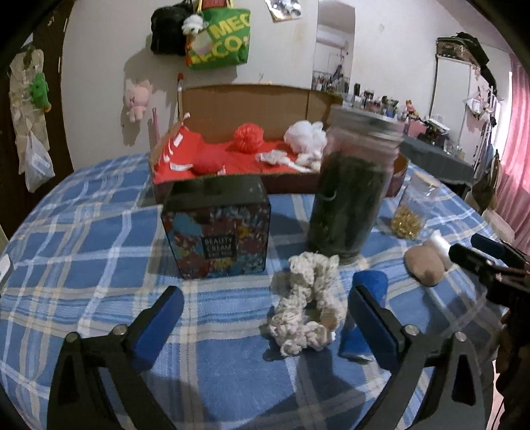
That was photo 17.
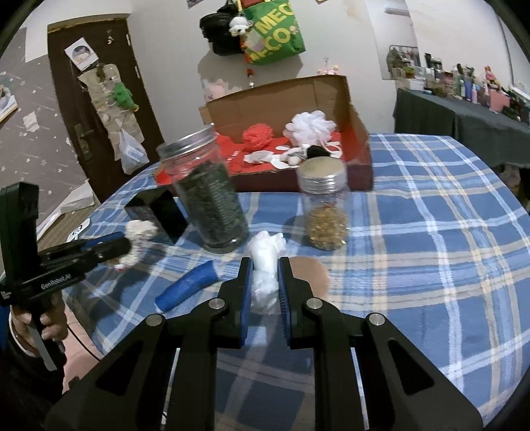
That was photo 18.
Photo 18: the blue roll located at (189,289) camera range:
17 cm
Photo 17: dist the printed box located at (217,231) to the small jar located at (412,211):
21 cm
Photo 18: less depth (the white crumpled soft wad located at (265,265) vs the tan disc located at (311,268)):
the white crumpled soft wad
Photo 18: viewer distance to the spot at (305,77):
38 cm
